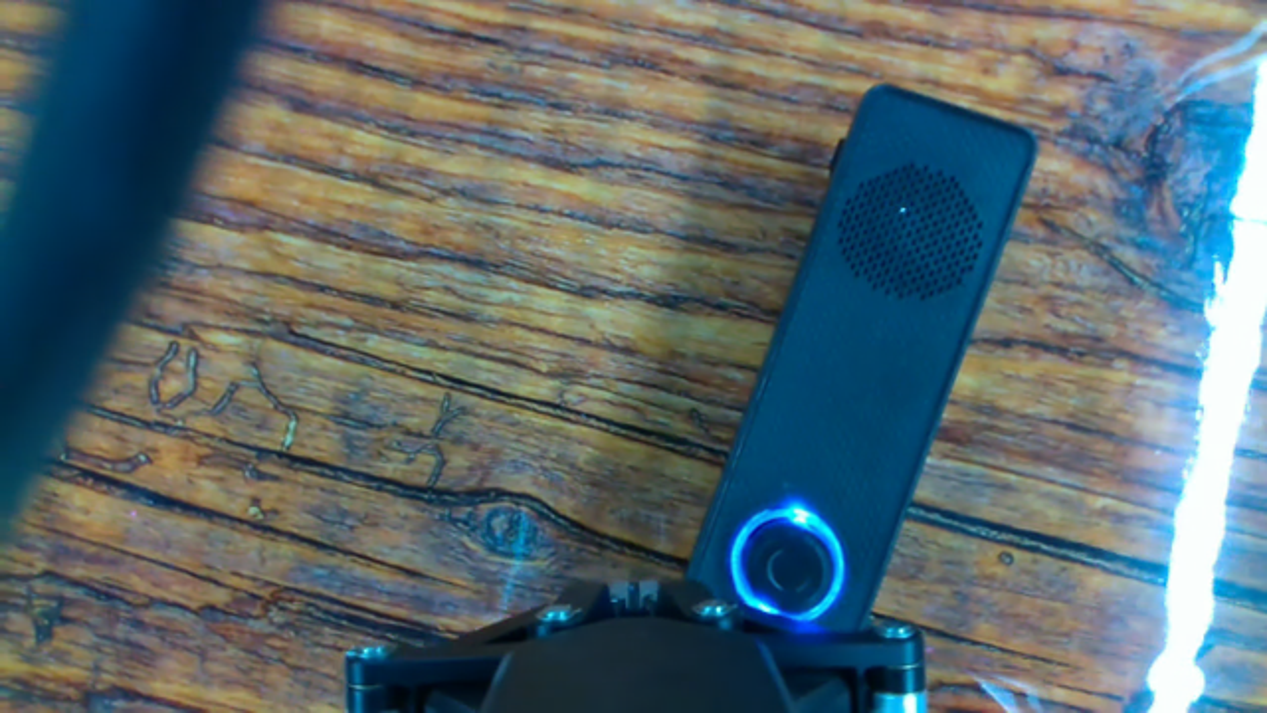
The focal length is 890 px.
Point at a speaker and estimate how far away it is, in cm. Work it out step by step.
Position in the image: (931, 165)
Edge pixels: (774, 332), (947, 394)
Span in pixels = sqrt((947 - 774)**2 + (394 - 332)**2) = 184 px
Actual span ~ 5.8 cm
Distance from the camera = focal length * actual span / span in pixels = 890 * 5.8 / 184 = 28.1 cm
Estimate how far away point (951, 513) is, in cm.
34.8
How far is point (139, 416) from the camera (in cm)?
34.4
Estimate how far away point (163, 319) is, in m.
0.345
